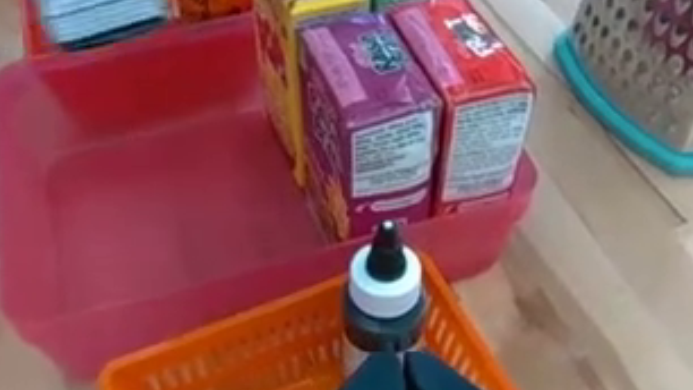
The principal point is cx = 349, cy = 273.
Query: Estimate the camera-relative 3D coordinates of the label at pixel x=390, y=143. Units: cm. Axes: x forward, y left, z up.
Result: (30.5, -1.8, 5.0)
